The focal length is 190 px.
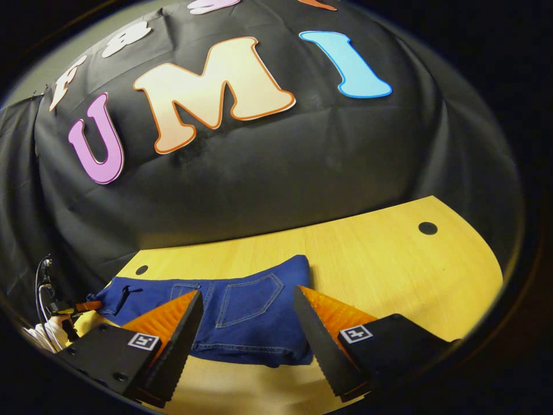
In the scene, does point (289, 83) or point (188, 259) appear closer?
point (289, 83)

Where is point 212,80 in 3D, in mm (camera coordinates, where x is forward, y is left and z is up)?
(308, 128, 332)

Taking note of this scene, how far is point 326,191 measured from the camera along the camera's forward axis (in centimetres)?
49.8

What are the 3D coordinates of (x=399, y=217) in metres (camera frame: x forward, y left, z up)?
(0.519, -0.415, -0.033)

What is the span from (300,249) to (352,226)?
0.187 metres

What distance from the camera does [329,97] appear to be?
357 mm

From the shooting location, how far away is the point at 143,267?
53.9 centimetres

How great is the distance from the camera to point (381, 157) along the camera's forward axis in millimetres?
456

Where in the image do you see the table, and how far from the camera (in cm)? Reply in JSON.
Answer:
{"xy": [384, 271], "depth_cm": 37.0}

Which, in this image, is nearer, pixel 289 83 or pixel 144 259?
pixel 289 83

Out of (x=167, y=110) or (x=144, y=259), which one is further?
(x=144, y=259)

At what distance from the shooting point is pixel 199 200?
485 mm

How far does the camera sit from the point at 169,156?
1.341 feet

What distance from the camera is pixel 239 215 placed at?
0.523m

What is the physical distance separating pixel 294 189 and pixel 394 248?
33.9cm

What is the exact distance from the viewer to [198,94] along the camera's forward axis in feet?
1.070

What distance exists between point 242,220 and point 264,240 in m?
0.111

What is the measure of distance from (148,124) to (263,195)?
386 millimetres

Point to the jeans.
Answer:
(246, 337)
